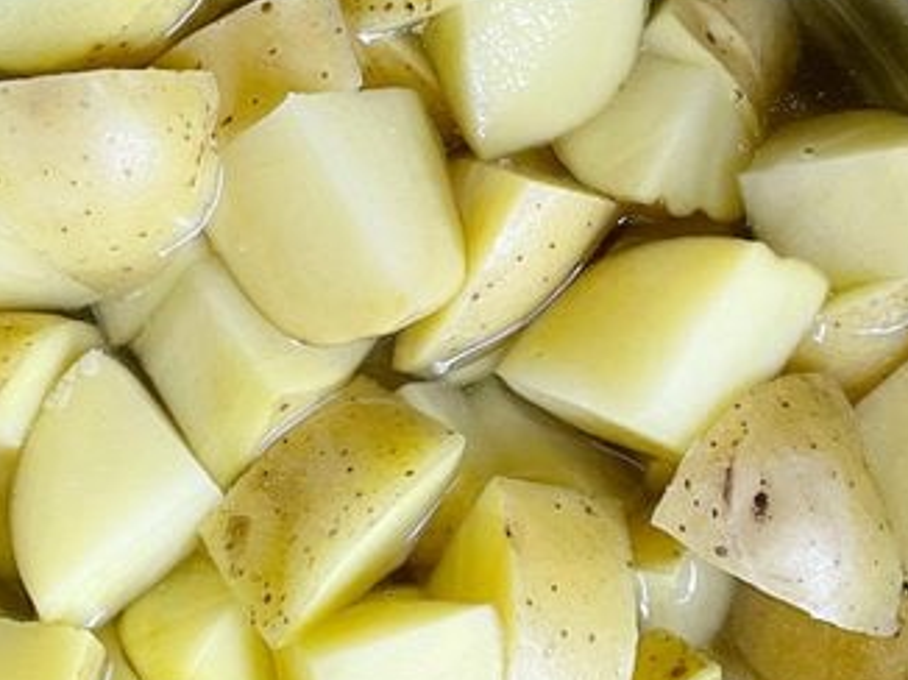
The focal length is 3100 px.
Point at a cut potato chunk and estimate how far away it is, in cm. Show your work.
Location: (664, 338)
Opposite edges: (519, 391), (820, 280)
Apparent size = √((820 - 519)² + (391 - 280)²) = 321 px
True size ≈ 4.4 cm
Depth = focal length × true size / apparent size = 3100 × 4.4 / 321 = 42.5 cm
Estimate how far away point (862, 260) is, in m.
0.435
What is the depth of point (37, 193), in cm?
42.1
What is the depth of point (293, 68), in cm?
43.1
